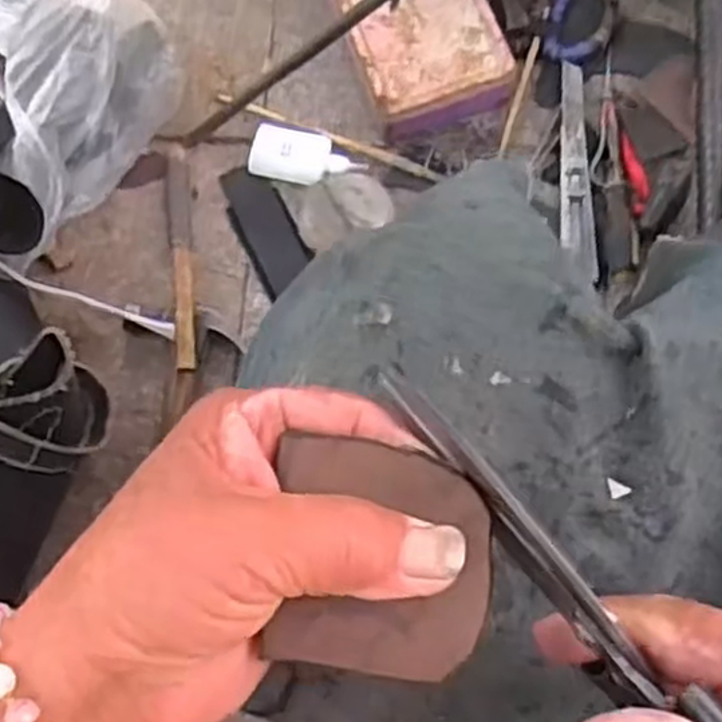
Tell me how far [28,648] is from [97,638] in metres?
0.019

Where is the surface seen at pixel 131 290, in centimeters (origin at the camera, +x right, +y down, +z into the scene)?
(-18.8, -5.8, 77.8)

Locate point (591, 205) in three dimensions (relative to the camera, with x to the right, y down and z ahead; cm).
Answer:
(18.3, -12.4, 76.0)

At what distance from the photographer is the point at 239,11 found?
2.714ft

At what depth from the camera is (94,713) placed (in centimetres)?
23.5

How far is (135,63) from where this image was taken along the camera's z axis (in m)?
0.754

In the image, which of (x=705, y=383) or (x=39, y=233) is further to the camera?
(x=39, y=233)

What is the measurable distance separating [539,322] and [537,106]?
1.703 ft

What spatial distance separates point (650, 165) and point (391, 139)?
209 millimetres

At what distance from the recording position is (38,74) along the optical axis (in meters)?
0.676

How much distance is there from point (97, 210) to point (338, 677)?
1.910ft

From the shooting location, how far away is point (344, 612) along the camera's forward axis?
0.826 ft

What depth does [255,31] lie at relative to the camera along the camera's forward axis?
2.697 feet

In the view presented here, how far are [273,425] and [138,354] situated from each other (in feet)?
1.727

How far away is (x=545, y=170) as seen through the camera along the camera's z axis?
0.780 meters

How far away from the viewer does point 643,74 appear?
0.797 meters

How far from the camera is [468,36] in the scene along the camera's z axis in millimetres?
767

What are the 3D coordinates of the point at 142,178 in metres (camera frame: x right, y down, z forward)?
(-0.181, -0.151, 0.786)

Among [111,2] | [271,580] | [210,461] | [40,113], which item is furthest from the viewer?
[111,2]

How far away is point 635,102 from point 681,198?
3.81 inches

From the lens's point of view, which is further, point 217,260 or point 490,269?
point 217,260

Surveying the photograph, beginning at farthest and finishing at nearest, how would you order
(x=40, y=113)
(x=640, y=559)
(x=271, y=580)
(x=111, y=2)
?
(x=111, y=2) > (x=40, y=113) > (x=640, y=559) > (x=271, y=580)

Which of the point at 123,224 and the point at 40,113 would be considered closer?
the point at 40,113
